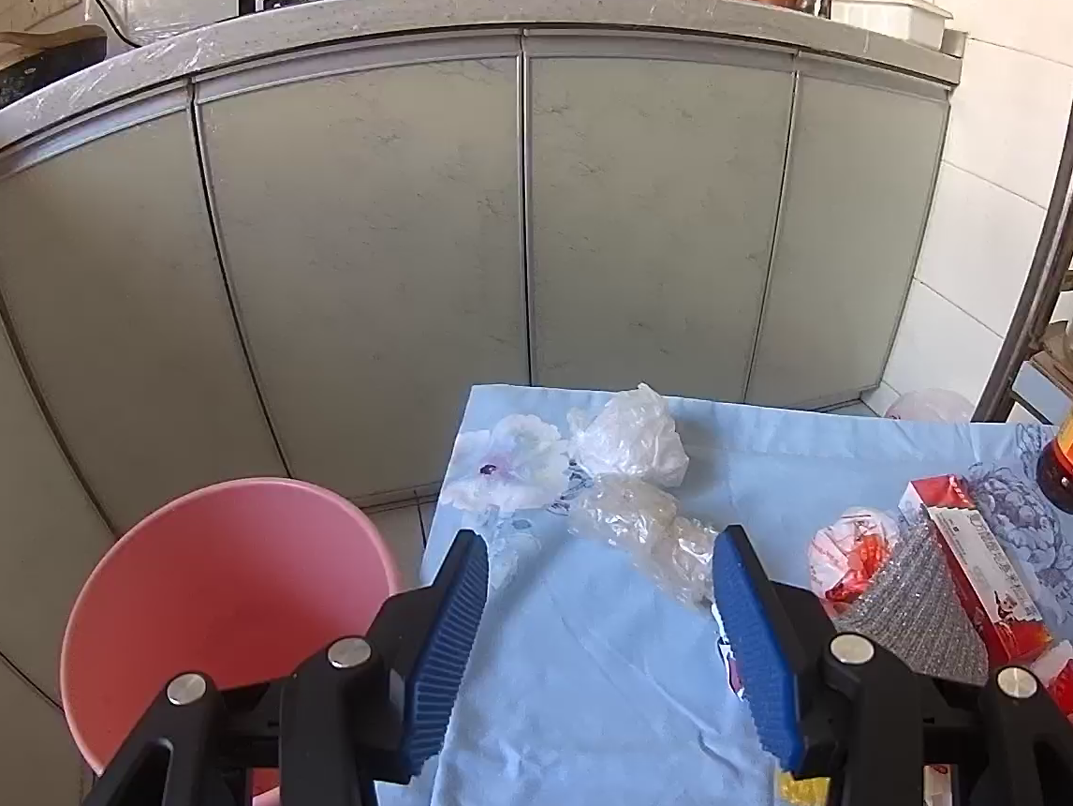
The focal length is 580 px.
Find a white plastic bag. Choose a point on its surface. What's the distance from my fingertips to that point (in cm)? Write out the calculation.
Where the fingertips would meet: pixel (603, 548), depth ≈ 13.1 cm
White plastic bag: pixel (632, 440), depth ≈ 31.6 cm
Ahead = object depth - fingertip depth = 31.6 - 13.1 = 18.5 cm
Right of the fingertips ≈ 1.5 cm
Down from the fingertips ≈ -1.2 cm
Total distance = √(ahead² + right² + down²) = √(18.5² + 1.5² + (-1.2)²) = 18.6 cm
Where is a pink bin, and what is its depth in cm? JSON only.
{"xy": [231, 583], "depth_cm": 33.8}
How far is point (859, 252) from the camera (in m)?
0.950
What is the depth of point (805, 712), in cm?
6.9
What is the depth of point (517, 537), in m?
0.306
